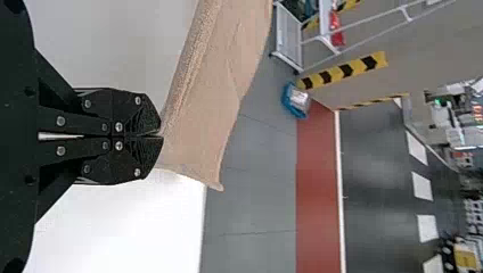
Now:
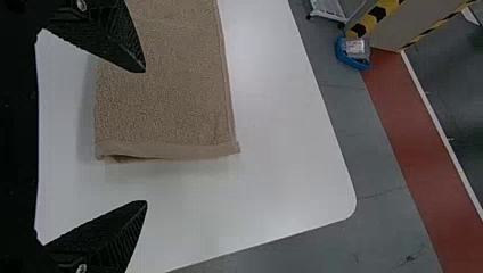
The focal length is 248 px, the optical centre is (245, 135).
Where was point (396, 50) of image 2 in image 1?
[333, 110]
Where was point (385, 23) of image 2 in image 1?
[328, 87]
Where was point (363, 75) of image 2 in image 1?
[298, 123]
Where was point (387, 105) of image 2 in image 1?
[307, 155]
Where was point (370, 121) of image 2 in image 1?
[287, 165]
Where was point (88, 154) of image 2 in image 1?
out of view
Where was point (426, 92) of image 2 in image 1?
[342, 153]
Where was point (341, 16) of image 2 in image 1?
[298, 65]
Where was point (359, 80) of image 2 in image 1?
[292, 126]
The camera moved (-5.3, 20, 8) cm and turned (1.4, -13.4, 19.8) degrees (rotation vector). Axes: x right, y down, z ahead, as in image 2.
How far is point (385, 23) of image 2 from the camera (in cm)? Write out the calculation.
Same point in image 1: (328, 87)
Lens distortion: small
Corrected for the turn = (328, 87) rotated by (-1.4, 13.4, -19.8) degrees = (374, 50)
Parallax in y = 50 - 23 = 27 px
Pixels from centre = 50 - 135 = -85 px
Depth = (focal length × move down - pixels from centre × move ahead) / parallax = (248 × 20 - (-85) × 8) / 27 = (4960 - (-680)) / 27 = 5640 / 27 = 208.9 cm
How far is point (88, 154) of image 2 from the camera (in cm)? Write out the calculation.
Same point in image 1: out of view, so can't triangulate
Depth ≈ 25.6 cm
